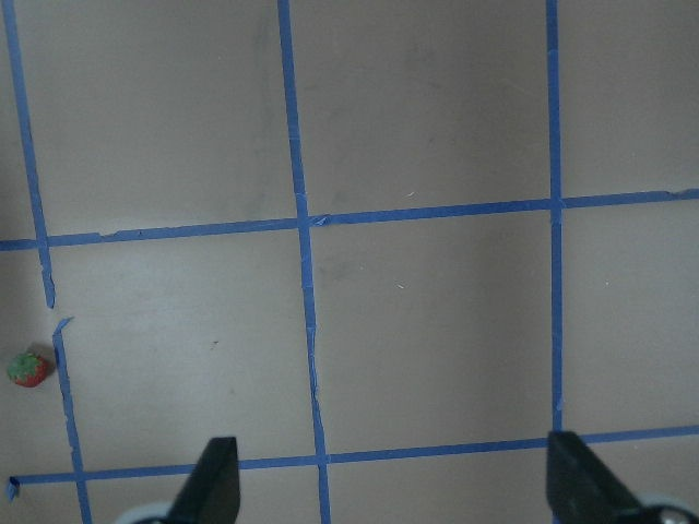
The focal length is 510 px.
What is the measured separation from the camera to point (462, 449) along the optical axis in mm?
507

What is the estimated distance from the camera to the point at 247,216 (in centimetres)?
47.0

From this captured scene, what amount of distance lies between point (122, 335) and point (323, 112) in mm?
283

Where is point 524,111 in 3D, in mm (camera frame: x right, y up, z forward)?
(157, 138, 459)

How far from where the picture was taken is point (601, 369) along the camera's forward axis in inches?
19.55

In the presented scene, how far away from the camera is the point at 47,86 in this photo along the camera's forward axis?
45.0cm

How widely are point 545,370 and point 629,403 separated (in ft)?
0.306

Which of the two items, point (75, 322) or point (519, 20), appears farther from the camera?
point (75, 322)

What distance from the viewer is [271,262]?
476 mm

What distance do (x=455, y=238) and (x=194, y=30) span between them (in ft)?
0.981

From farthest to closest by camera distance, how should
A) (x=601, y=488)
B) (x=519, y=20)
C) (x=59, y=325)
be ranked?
(x=59, y=325) → (x=519, y=20) → (x=601, y=488)

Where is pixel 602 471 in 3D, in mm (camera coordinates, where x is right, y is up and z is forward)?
(60, -50, 121)

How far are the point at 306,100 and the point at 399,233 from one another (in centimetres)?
14.6

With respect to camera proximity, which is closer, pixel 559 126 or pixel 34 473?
pixel 559 126

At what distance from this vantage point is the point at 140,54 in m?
0.447

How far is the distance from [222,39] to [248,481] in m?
0.422

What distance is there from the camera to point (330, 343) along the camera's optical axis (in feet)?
1.604

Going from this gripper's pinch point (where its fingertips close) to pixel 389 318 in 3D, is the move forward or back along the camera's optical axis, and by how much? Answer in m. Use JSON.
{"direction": "forward", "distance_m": 0.326}

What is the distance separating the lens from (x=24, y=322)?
1.577ft

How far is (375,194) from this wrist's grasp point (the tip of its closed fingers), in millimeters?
331

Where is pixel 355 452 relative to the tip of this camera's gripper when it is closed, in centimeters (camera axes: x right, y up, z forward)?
(-0.8, -13.1, 34.6)

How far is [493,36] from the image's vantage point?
449 millimetres

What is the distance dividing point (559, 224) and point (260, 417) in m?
0.342

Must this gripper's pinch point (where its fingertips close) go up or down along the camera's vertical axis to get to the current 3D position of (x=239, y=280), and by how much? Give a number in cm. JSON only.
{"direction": "up", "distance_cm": 4.3}

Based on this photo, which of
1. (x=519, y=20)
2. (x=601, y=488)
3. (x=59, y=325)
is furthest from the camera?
(x=59, y=325)

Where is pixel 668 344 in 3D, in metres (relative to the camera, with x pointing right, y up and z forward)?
(0.311, -0.079, 0.494)
